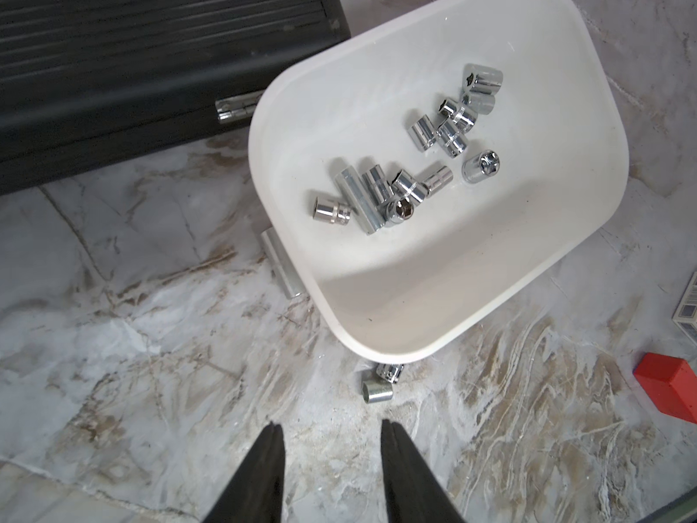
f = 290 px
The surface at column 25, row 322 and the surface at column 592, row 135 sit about 15.6 inches from each other.
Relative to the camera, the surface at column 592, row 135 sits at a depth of 8.9 inches.
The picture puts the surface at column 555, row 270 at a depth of 11.0 inches.
